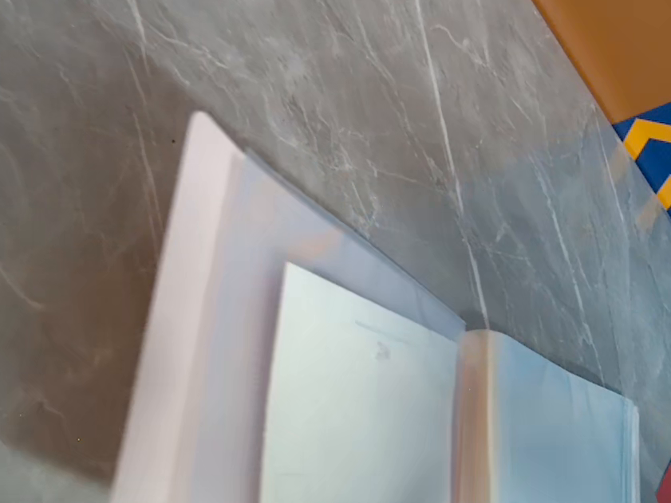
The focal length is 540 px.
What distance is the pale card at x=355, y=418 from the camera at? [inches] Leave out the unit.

9.9

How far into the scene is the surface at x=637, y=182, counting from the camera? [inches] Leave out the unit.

21.9

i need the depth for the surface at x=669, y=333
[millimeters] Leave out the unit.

546

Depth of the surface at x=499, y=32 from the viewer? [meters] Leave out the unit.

0.429

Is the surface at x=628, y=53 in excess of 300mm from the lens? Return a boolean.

true

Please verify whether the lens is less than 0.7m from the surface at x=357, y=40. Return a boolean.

true

